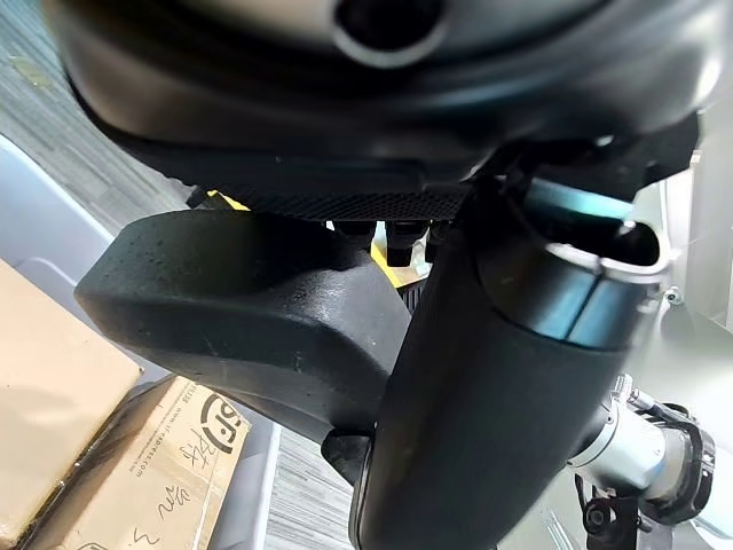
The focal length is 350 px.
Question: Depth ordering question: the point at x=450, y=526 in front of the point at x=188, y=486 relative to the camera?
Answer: yes

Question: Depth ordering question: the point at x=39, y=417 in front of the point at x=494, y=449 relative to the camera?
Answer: no

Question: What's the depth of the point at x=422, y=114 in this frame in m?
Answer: roughly 0.044 metres

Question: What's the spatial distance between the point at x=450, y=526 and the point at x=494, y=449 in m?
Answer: roughly 0.025 metres

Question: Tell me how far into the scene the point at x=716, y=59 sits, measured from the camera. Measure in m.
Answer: roughly 0.040 metres

